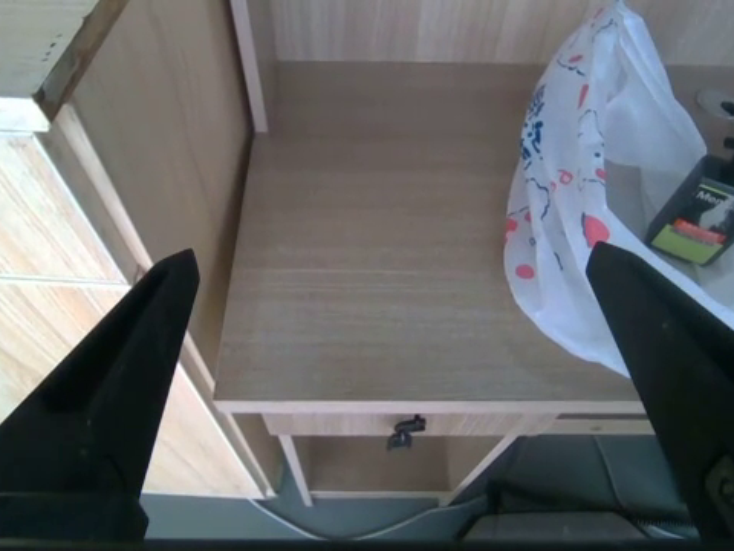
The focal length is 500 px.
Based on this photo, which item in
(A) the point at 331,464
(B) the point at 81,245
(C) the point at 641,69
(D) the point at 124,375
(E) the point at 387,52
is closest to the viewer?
(D) the point at 124,375

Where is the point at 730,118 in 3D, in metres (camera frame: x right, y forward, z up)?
(0.441, 0.653, 0.191)

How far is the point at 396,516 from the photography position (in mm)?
1022

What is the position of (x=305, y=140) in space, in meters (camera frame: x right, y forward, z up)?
(-0.074, 0.587, 0.154)

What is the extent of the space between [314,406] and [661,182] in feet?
1.413

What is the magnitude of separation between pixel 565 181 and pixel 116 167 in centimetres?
34.1

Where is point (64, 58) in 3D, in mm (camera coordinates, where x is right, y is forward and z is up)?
(-145, 239, 104)

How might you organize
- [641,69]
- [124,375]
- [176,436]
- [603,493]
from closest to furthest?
[124,375] < [641,69] < [176,436] < [603,493]

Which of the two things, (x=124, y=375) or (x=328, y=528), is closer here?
(x=124, y=375)

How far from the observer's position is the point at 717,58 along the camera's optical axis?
0.704 meters

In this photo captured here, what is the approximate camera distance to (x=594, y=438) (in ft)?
3.749

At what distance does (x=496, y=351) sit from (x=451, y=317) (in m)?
0.048

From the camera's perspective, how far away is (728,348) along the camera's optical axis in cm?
9.0

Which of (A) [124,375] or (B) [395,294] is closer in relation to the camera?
(A) [124,375]

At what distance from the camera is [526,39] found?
2.177 feet

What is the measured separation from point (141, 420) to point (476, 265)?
1.420 feet

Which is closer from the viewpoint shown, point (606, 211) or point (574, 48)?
point (606, 211)

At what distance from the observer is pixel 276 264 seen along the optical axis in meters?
0.487

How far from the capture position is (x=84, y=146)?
261mm

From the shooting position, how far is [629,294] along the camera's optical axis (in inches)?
4.41

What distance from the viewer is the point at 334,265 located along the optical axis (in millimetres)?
489

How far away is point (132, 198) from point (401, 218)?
28.1 cm
